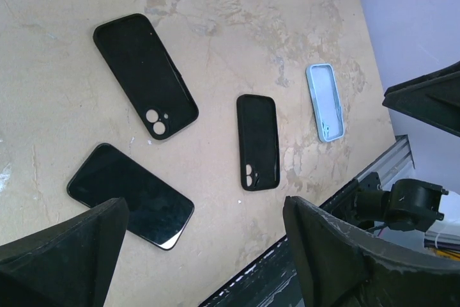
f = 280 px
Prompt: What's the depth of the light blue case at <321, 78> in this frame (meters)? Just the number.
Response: 0.545

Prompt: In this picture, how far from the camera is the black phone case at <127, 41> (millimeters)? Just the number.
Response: 337

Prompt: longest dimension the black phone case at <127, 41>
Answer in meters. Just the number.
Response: 0.154

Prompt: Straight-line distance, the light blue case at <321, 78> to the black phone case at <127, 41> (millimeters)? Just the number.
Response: 378

